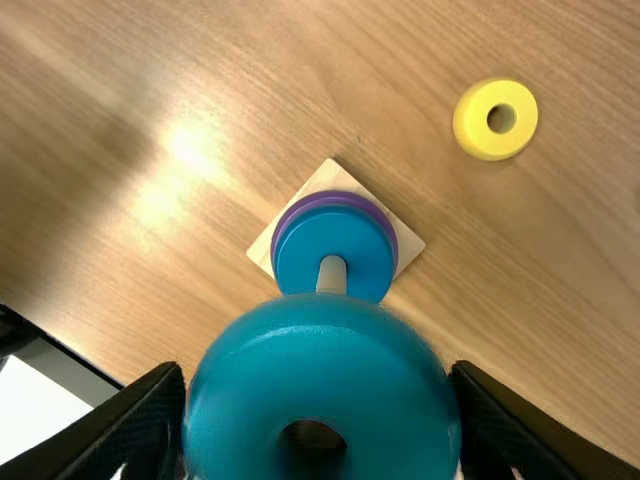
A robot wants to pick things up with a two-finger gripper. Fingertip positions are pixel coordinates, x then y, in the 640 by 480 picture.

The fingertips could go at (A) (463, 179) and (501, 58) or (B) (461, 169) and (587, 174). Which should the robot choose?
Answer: A

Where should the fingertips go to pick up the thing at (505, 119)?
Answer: [[481, 62], [493, 175]]

